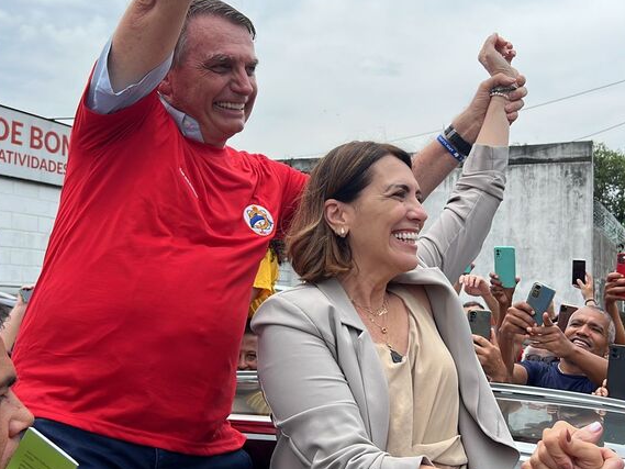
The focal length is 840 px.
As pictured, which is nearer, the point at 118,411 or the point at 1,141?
the point at 118,411

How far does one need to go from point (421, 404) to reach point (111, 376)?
0.84 metres

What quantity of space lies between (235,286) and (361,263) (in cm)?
41

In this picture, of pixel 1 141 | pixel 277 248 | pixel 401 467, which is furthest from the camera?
pixel 1 141

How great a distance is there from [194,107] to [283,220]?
565 mm

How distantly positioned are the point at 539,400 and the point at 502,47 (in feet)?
4.43

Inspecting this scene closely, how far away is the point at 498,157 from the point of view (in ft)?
9.44

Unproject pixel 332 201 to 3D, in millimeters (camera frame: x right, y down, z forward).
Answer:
(62, -102, 2611)

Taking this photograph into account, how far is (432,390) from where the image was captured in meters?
2.33

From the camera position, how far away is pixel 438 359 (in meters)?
2.40

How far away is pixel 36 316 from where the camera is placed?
232cm

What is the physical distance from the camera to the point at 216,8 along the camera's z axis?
2.57 meters

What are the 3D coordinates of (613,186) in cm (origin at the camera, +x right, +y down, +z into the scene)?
(1479, -238, 4085)

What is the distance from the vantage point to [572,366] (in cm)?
532

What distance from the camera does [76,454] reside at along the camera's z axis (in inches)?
87.0

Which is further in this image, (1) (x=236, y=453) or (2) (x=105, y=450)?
(1) (x=236, y=453)

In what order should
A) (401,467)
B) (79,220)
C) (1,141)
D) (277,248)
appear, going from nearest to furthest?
1. (401,467)
2. (79,220)
3. (277,248)
4. (1,141)

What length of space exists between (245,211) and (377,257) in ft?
1.39

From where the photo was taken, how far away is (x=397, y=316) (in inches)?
100

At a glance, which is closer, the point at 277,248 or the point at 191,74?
the point at 191,74

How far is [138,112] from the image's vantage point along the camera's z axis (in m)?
2.30

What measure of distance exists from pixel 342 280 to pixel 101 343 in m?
0.73

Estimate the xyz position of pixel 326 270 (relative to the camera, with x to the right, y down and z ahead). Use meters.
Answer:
(0.04, 0.11, 2.52)
